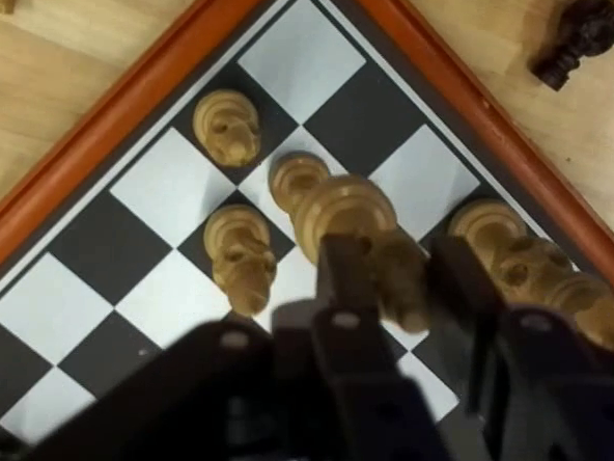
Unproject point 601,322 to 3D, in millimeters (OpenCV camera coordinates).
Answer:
(96, 30, 257)

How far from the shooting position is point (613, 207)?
0.389m

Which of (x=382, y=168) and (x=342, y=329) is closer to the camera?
(x=342, y=329)

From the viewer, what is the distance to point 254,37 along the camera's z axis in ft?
1.040

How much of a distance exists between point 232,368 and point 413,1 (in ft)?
0.878

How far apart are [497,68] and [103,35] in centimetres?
18.0

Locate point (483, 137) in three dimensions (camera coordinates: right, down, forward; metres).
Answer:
(0.079, -0.042, 0.348)

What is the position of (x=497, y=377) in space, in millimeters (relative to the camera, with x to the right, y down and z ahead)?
(32, 25, 132)

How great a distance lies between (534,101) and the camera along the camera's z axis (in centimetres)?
36.6

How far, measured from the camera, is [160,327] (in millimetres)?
349

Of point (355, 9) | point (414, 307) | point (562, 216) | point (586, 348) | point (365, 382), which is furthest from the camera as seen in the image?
point (562, 216)

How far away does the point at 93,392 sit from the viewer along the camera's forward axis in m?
0.354

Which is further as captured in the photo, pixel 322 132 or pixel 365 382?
pixel 322 132

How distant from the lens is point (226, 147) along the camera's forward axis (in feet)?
1.005

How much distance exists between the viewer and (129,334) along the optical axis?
13.70 inches

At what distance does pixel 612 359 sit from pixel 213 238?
217mm

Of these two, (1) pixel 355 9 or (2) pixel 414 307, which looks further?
(1) pixel 355 9

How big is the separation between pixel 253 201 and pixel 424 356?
11.5 centimetres

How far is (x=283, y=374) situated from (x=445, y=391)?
10.96 inches

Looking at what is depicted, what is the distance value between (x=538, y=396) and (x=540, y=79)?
27.0cm

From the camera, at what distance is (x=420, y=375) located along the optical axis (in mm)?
378

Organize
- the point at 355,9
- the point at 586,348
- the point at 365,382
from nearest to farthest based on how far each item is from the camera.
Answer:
1. the point at 365,382
2. the point at 586,348
3. the point at 355,9

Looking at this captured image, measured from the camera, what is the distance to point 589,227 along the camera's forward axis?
372 mm
